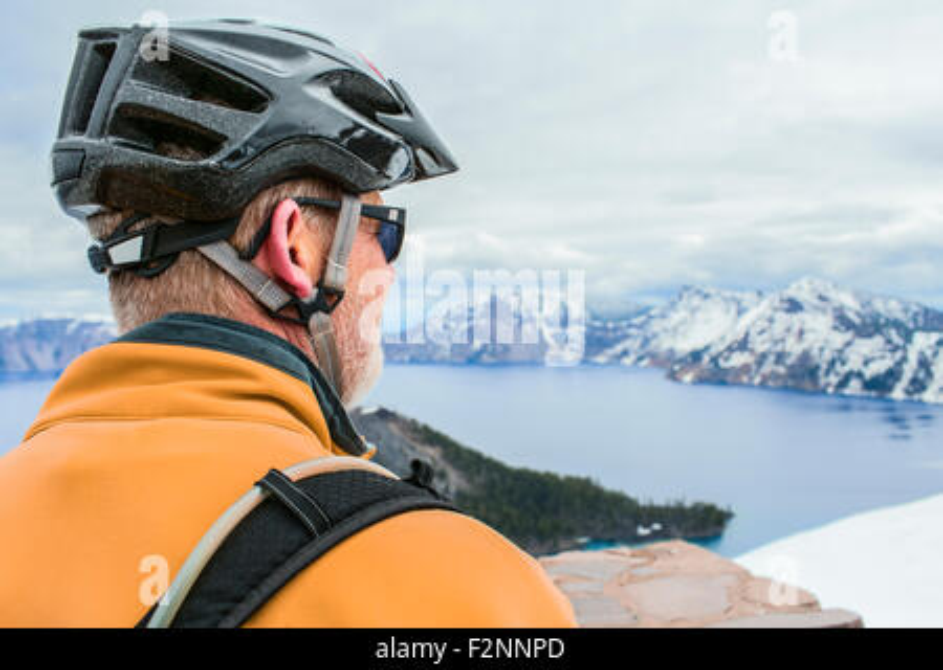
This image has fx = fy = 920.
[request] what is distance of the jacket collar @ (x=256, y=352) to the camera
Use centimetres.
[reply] Roughly 56.7cm.
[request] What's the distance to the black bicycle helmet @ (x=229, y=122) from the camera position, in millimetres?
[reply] Around 646mm.
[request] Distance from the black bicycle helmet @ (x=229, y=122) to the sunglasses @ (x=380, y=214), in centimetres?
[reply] Roughly 12.6cm in a straight line.
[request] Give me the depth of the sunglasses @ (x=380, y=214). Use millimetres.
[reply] Depth: 693mm.
